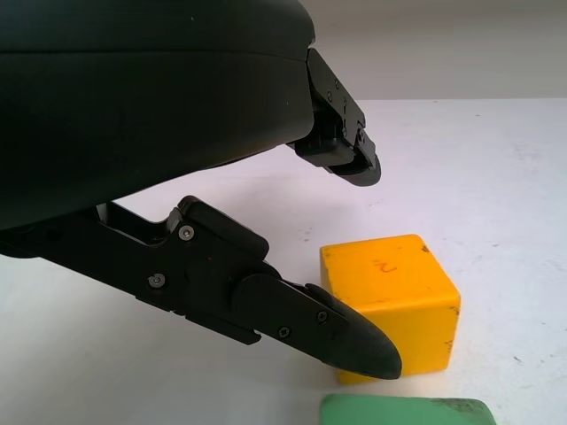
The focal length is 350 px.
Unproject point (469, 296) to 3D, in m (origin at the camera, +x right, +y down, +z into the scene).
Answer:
(0.106, 0.049, 0.196)

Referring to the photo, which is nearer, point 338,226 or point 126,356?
point 126,356

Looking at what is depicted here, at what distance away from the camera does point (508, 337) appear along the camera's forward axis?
6.74 inches

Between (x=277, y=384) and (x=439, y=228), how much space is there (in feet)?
0.51

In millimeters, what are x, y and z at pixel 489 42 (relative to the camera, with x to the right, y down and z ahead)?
(241, -195, 402)

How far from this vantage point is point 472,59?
0.42 m

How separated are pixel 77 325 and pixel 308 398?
14.6cm

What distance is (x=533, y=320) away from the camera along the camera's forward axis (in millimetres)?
175

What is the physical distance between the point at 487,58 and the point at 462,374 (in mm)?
399

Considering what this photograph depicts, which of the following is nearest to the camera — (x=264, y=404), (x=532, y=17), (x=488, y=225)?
(x=264, y=404)

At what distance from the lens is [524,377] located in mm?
154

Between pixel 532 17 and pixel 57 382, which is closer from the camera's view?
pixel 57 382

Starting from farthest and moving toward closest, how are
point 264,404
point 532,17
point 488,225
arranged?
point 532,17, point 488,225, point 264,404

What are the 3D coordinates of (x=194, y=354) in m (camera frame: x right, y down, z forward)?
(-0.046, 0.076, 0.181)

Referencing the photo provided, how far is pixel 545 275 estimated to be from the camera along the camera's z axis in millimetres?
196

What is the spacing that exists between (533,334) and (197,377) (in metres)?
0.17

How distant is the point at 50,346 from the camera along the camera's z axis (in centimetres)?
19.7

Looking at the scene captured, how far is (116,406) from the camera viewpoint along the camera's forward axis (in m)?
0.16

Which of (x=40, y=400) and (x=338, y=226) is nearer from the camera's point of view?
(x=40, y=400)

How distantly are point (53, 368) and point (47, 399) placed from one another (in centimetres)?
1.8

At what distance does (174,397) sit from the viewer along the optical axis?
163 mm

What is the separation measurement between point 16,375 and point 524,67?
1.801 ft

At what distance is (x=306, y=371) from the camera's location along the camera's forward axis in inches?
6.57
